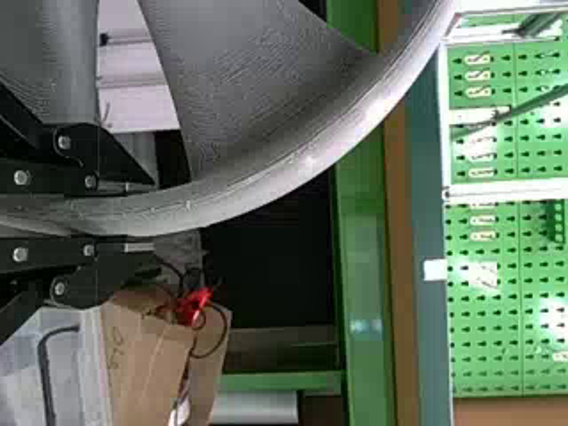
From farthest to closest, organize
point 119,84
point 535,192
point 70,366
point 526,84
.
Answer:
1. point 526,84
2. point 119,84
3. point 70,366
4. point 535,192

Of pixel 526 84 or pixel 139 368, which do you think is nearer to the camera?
pixel 139 368

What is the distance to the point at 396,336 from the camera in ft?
1.475

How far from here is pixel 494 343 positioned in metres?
1.189

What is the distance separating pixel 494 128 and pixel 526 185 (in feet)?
3.009

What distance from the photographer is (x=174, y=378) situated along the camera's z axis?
704 mm

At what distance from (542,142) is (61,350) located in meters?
1.362

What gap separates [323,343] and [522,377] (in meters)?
0.656

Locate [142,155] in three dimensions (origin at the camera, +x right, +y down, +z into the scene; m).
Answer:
(-0.433, -0.178, 1.211)

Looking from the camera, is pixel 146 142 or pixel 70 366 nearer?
pixel 70 366

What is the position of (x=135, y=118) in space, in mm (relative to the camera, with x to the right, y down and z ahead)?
(-340, -219, 904)

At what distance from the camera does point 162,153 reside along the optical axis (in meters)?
1.307

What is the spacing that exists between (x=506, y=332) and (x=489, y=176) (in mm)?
508

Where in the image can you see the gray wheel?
[311, 158]

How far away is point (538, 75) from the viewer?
1136mm

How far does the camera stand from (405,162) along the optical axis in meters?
0.354

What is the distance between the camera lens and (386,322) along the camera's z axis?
0.472 m

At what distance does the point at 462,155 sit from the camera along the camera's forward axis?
3.838 ft
